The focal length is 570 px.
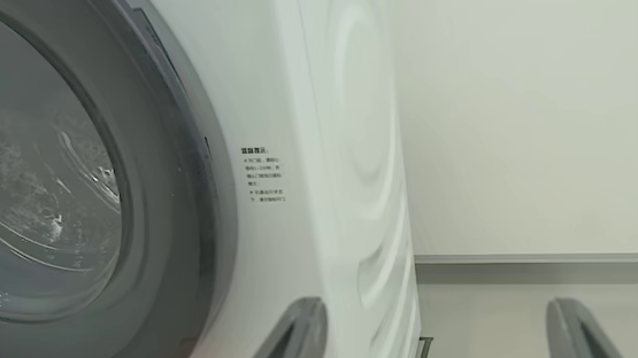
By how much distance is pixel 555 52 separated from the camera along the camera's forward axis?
774 mm

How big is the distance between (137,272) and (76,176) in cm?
10.1

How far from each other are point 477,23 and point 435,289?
0.483 metres

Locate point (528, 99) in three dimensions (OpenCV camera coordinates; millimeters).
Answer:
(297, -116, 806)

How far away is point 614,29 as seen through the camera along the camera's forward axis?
0.724 m

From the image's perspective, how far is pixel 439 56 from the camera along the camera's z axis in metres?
0.848

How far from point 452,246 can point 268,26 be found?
0.661 meters

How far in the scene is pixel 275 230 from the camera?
445 mm

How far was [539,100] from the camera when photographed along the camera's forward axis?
800mm

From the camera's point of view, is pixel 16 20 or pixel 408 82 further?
pixel 408 82

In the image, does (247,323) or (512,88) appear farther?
(512,88)

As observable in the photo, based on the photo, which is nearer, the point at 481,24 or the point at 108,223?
the point at 108,223

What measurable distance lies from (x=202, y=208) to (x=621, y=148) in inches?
24.07

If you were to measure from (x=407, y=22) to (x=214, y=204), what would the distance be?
0.536 m

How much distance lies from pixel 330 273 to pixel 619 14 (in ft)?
1.771

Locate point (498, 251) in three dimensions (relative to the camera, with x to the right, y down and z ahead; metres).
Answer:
(0.303, 0.123, 0.941)

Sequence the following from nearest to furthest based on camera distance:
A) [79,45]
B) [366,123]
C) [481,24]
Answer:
[79,45] → [366,123] → [481,24]

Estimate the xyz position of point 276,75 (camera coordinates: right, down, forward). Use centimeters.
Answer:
(-2.8, -6.9, 40.8)

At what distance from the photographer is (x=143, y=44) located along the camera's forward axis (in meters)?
0.395

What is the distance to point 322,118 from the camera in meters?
0.458

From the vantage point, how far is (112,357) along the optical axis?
0.488 metres

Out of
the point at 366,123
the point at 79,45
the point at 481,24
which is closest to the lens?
the point at 79,45

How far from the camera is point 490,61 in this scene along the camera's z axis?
817mm
